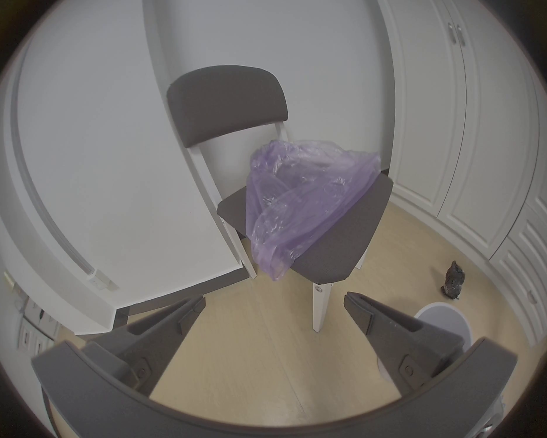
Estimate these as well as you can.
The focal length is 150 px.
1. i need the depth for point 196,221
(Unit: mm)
Around 466mm.
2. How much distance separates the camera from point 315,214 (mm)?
233mm, roughly.
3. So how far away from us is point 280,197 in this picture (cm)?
26.1cm from the camera.
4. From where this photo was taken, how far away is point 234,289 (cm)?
Maybe 65.9cm.
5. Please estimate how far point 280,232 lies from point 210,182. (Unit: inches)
I'd say 11.6in.
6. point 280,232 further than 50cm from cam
no
